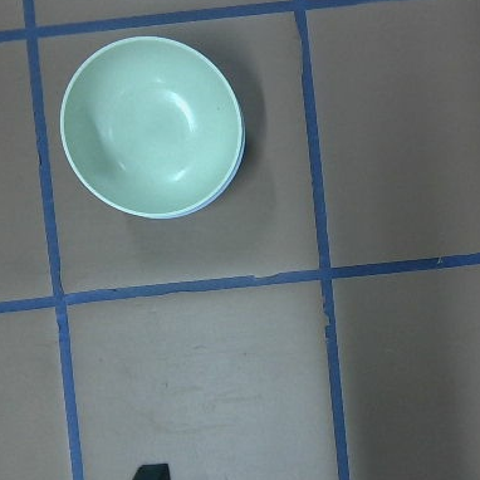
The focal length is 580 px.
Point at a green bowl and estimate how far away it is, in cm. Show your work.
Pixel: (150, 114)
Edge pixels: (90, 189), (214, 65)
Size in the image = √((214 − 90)² + (189 − 65)²) = 175 px
Real size ≈ 14.0 cm
Depth = focal length × real size ÷ size in the image = 580 × 14.0 ÷ 175 = 46.4 cm
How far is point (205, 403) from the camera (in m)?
0.529
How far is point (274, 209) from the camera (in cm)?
52.3
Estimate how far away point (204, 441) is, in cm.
53.0
